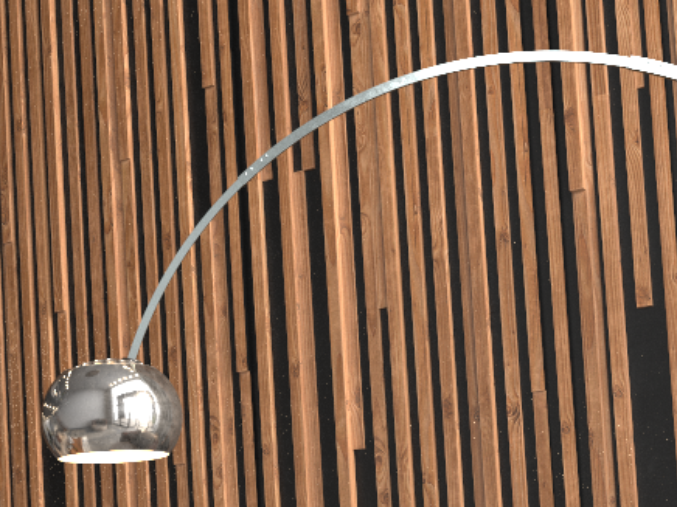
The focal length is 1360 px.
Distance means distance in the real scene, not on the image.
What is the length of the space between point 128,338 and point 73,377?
6.95 feet

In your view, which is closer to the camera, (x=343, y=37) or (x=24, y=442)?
(x=343, y=37)

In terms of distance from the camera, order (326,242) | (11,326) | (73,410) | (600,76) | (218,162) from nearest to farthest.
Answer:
(73,410), (600,76), (326,242), (218,162), (11,326)

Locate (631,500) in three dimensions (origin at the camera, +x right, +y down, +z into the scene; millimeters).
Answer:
(865, 724, 4021)

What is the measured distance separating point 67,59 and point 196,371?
139cm

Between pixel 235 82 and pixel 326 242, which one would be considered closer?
pixel 326 242

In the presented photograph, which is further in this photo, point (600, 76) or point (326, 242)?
point (326, 242)

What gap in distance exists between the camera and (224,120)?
4978 millimetres

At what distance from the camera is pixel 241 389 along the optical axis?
187 inches

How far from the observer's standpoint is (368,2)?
15.8ft

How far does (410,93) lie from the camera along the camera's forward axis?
4.65 meters

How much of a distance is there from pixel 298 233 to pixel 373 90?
164 centimetres

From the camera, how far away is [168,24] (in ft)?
17.1

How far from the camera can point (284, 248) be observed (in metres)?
4.75

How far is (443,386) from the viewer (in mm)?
4381

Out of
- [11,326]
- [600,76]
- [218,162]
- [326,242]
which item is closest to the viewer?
[600,76]

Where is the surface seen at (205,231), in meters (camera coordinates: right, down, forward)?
(-0.47, -0.08, 4.94)

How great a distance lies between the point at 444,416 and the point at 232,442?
82cm

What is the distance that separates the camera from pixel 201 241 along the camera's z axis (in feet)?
16.2

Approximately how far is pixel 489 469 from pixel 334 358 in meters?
0.67

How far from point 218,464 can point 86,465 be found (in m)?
0.60

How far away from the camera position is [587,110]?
14.3ft

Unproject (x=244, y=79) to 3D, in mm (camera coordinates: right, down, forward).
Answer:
(-335, -597, 4973)
